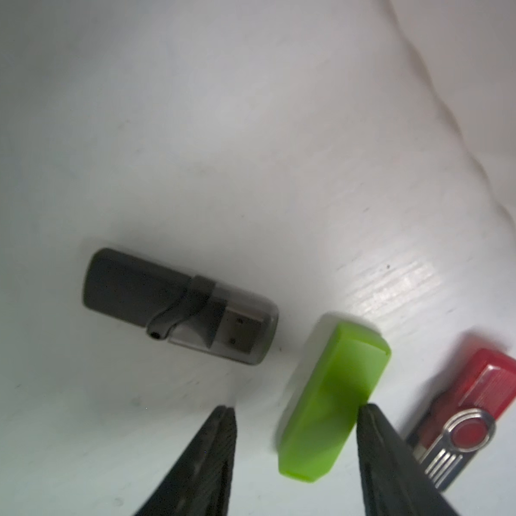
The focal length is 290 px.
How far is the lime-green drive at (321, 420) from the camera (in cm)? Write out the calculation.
True size ≈ 5.9 cm
Edges: (292, 477), (370, 329)
Size in pixels = √((370 − 292)² + (477 − 329)²) = 167 px
Depth = focal length × true size / size in pixels = 290 × 5.9 / 167 = 10.2 cm
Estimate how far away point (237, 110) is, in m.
0.075
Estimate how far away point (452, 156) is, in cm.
7.9
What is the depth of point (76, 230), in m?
0.082
